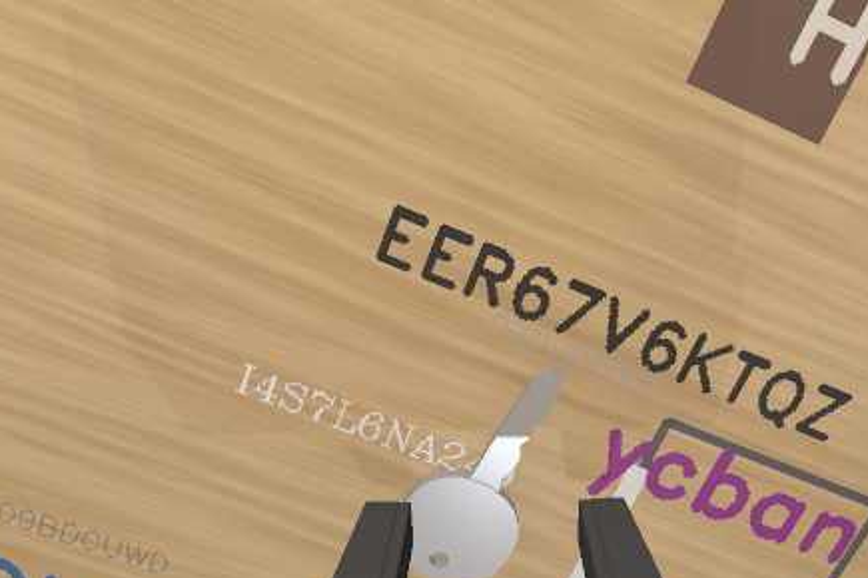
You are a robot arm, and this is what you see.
<question>What's the distance between the gripper's fingertips and the key, in mm?</question>
<answer>12</answer>
<question>How much should the hand move in the plane perpendicular to the gripper's axis to point right at the point at 342,54, in mm? Positive means right and up.</question>
<answer>-26, +83</answer>
<question>Estimate the distance from the fingertips to the point at 424,357. [mm]</question>
<answer>35</answer>
